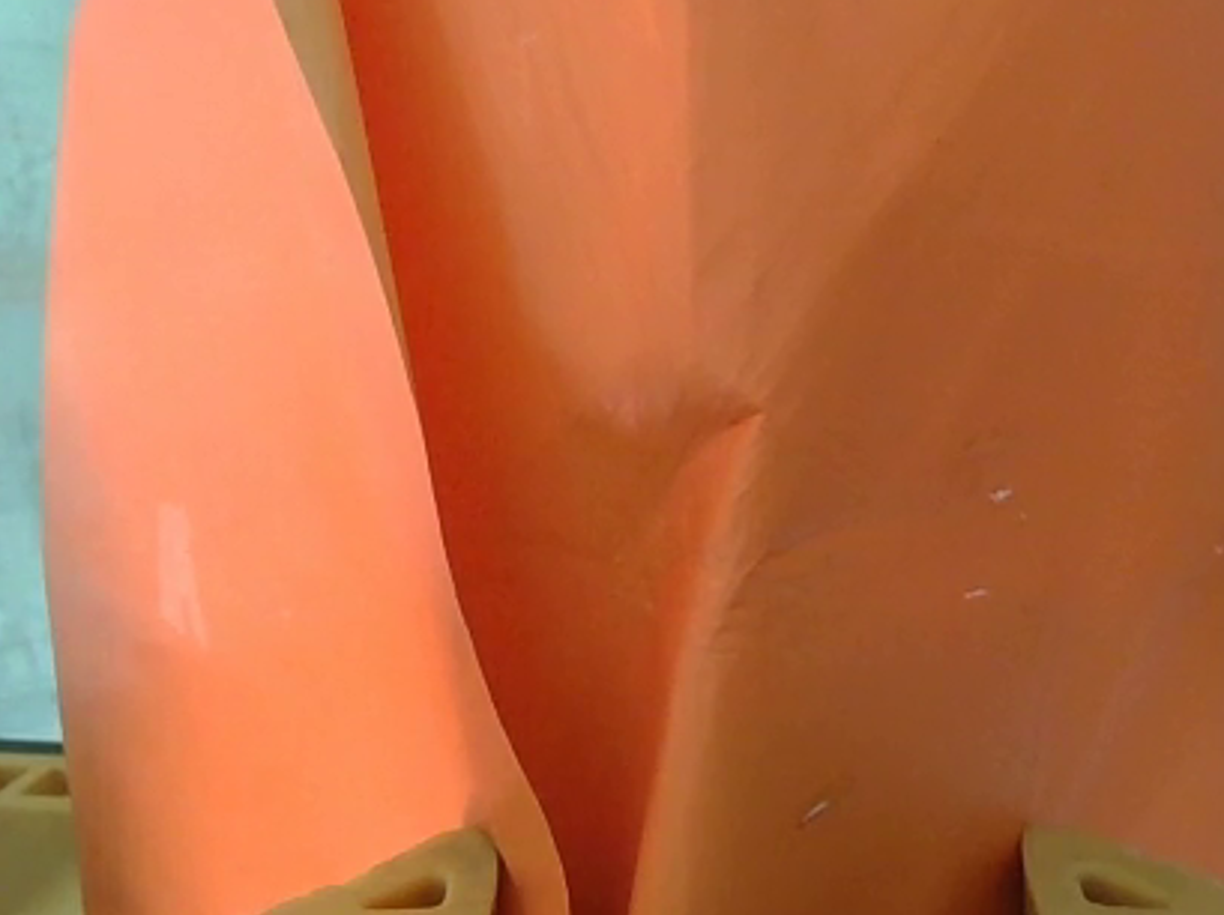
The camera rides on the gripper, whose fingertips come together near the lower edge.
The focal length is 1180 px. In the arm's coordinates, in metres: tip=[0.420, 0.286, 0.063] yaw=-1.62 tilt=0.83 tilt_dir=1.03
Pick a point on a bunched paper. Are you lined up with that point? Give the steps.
Bunched paper: at (776, 303)
Where the gripper would land if lowered straight down: (776, 896)
Offset right in the picture ≈ 0.011 m
Offset up in the picture ≈ 0.046 m
Picture right, in the arm's axes = (cos(yaw), sin(yaw)) = (cos(-1.62), sin(-1.62)) = (-0.049, -0.999)
Picture up, in the arm's axes = (-sin(yaw), cos(yaw)) = (0.999, -0.049)
Move = offset right · picture right + offset up · picture up = 0.011 · (-0.049, -0.999) + 0.046 · (0.999, -0.049) = (0.045, -0.013) m
New position = tip + move = (0.420, 0.286) + (0.045, -0.013) = (0.465, 0.273) m
Length of the move = √(0.045² + (-0.013)²) = 0.047 m
Lined up (within 0.02 m)? 0.047 ≥ 0.02, so no
